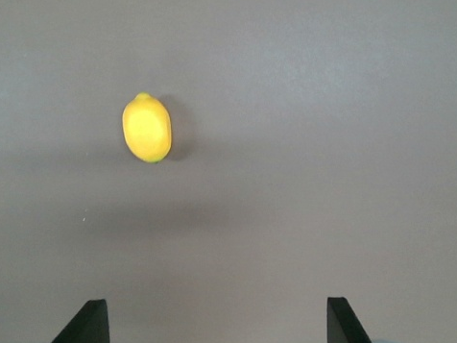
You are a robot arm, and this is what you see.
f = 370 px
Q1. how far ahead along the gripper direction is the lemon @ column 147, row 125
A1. roughly 0.315 meters

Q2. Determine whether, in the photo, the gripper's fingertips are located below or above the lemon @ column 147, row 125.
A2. below

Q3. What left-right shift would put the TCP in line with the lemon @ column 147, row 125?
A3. left: 0.106 meters

